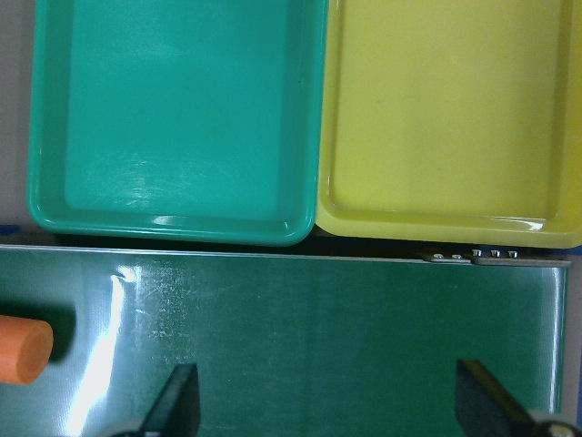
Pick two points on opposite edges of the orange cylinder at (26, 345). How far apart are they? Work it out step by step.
Actual size ≈ 4.5 cm
Opposite edges: (26, 319), (26, 383)
Size in the image = 383 - 319 = 64 px
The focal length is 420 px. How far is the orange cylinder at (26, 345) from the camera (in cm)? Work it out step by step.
Distance from the camera = focal length × actual size / size in the image = 420 × 4.5 / 64 = 29.5 cm
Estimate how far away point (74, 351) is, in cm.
33.0
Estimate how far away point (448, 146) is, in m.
0.391
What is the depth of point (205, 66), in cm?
38.3
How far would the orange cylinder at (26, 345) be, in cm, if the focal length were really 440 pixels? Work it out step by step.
Distance from the camera = focal length × actual size / size in the image = 440 × 4.5 / 64 = 30.9 cm
